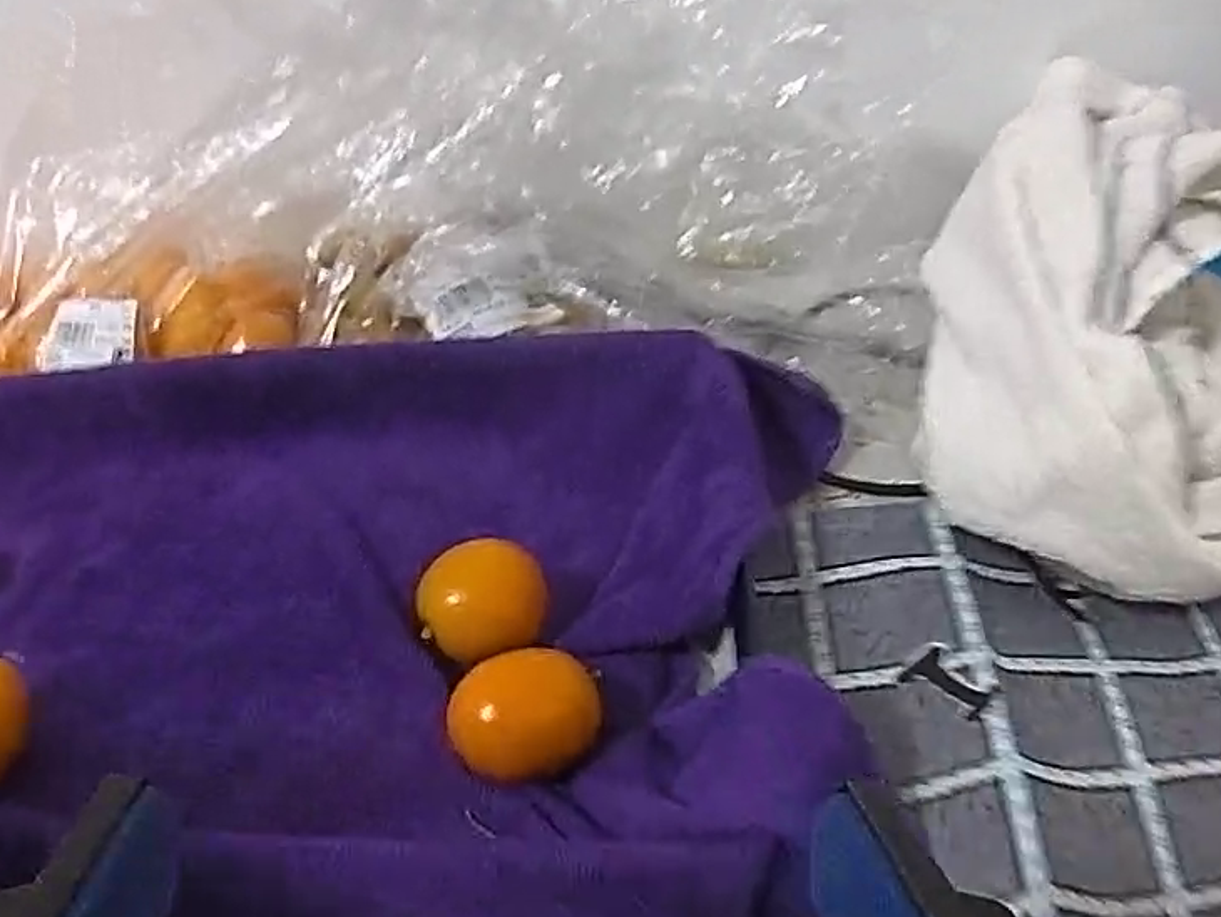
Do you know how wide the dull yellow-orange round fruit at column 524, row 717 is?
1.4 in

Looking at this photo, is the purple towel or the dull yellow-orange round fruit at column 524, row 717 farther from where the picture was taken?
the purple towel

